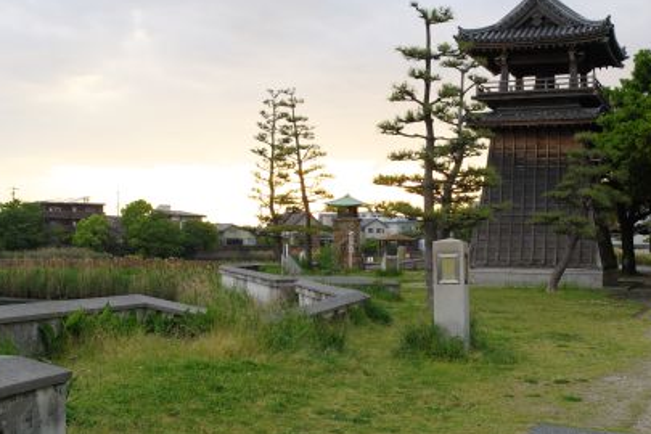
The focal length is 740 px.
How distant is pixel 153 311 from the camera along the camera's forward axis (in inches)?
435

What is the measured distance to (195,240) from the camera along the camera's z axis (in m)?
70.2

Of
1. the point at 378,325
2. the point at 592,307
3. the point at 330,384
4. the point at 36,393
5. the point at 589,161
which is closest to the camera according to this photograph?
the point at 36,393

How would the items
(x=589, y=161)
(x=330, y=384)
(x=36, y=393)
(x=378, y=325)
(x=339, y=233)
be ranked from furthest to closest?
(x=339, y=233) > (x=589, y=161) > (x=378, y=325) > (x=330, y=384) > (x=36, y=393)

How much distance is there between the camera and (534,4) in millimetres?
29698

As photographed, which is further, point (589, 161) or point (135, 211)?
point (135, 211)

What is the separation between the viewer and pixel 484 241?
30320 mm

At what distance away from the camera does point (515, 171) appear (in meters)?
30.4

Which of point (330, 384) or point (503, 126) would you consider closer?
point (330, 384)

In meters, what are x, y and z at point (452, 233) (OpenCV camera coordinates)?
(4.08, 0.54, 23.69)

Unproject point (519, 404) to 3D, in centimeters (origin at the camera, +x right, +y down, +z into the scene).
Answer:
(219, 211, 818)

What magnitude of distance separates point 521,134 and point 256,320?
22279 mm

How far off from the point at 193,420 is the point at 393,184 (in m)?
13.6

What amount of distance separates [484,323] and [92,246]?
53.7m

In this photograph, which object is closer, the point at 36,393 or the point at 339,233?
the point at 36,393

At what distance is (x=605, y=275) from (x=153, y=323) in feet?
82.7

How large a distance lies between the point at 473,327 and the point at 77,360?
645 centimetres

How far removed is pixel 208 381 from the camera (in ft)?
25.5

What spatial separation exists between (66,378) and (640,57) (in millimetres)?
28103

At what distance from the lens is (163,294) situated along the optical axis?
1940cm

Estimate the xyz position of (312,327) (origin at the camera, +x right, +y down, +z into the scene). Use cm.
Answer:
(-18, 159, 1072)

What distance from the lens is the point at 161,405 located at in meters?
6.80

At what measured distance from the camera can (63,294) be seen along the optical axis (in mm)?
22546
